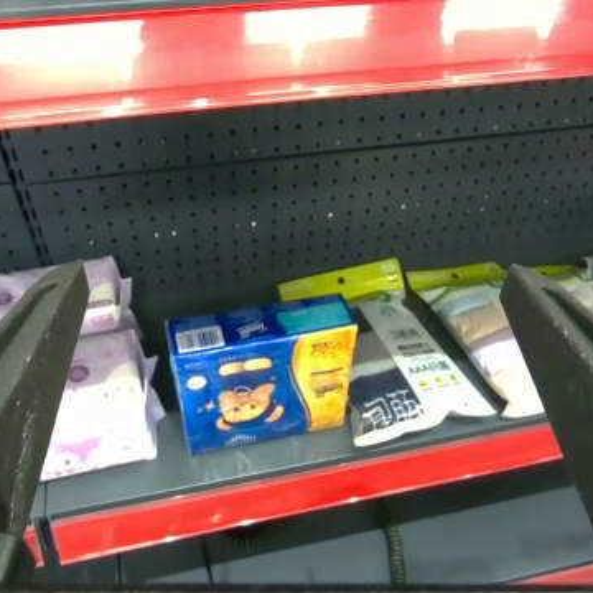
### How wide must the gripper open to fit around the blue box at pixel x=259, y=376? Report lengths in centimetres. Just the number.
16.1

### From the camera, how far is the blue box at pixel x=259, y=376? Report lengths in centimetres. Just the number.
47.4

